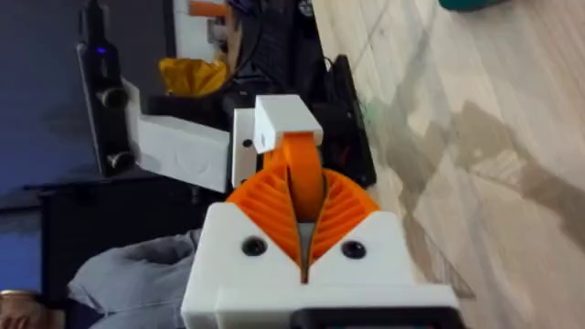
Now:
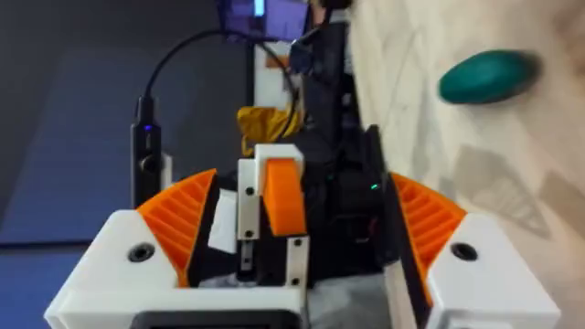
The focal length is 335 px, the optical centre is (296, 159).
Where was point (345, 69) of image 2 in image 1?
[299, 6]
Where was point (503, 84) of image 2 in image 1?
out of view
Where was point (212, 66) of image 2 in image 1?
[124, 9]
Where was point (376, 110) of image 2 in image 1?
[343, 39]
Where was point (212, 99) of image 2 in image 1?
[126, 48]
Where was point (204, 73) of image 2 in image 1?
[114, 17]
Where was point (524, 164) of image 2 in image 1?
[530, 59]
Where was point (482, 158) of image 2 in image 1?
[480, 63]
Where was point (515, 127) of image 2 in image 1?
[522, 25]
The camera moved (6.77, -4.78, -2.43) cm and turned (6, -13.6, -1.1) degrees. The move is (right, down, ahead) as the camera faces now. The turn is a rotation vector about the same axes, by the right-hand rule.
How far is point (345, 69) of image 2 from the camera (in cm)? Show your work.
In image 1: (299, 6)
Lens distortion: small
Corrected for the turn = (299, 6) rotated by (-6, 13.6, 1.1) degrees = (381, 44)
Disparity in x = 381 − 345 = 36 px
Pixels from centre = 381 − 296 = 85 px
Depth = (focal length × move right − pixels from centre × move ahead) / disparity = (335 × 6.77 − 85 × (-2.43)) / 36 = (2267.95 − (-206.55)) / 36 = 2474.5 / 36 = 68.7 cm
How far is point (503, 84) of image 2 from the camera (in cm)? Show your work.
In image 1: out of view, so can't triangulate
Estimated depth ≈ 21.1 cm
